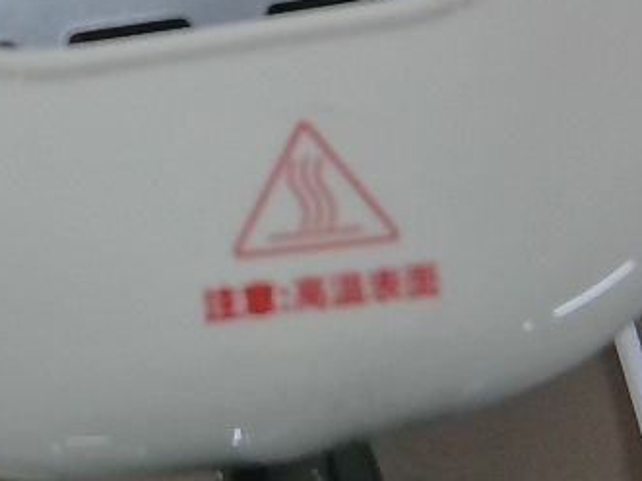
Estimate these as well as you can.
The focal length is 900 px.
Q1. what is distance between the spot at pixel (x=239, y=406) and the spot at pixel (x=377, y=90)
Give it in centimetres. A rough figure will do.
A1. 4 cm

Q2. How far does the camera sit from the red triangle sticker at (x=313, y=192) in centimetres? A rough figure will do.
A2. 10 cm

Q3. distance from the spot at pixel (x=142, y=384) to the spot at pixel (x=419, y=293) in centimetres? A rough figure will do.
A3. 3 cm

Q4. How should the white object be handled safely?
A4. Avoid touching it while it may be hot.

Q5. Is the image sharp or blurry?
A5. It is somewhat blurry, with soft edges on the printed markings.

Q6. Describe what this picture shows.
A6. It is a close-up of a glossy off-white appliance-like object with a red triangular hot-surface symbol and red Chinese characters printed on it, above a brownish surface.

